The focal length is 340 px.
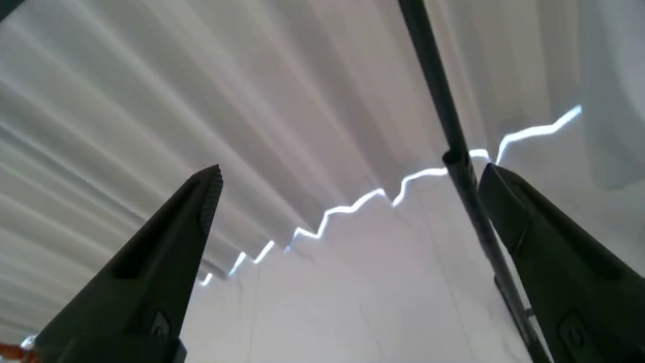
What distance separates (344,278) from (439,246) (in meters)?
0.367

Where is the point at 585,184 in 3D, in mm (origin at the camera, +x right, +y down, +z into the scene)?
(811, 10, 1021)

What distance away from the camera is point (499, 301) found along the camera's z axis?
0.943 m

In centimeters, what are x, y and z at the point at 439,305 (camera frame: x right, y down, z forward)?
(35.8, 38.1, 101.8)

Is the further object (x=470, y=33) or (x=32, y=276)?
(x=32, y=276)

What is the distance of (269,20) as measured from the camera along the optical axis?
928 millimetres

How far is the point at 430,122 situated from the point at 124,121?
102.9cm

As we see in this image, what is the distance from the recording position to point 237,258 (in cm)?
157.5

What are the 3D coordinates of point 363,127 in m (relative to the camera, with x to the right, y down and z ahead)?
(0.143, -0.189, 1.186)

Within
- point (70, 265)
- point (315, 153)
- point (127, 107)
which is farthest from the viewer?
point (70, 265)

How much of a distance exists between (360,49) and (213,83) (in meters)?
0.467

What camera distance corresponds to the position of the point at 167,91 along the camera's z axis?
103.2 centimetres

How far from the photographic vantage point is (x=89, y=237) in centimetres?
139.4

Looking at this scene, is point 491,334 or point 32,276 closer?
point 491,334

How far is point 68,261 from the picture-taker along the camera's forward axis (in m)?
1.482

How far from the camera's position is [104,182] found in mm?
1219

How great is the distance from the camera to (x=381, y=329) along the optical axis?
1062 mm

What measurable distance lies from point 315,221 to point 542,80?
99.1 centimetres

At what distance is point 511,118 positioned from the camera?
1.187m

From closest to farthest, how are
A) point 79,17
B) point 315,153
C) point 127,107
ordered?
point 79,17 → point 127,107 → point 315,153

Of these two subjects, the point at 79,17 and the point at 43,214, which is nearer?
the point at 79,17

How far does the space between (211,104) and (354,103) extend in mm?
469

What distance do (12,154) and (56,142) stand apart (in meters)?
0.161
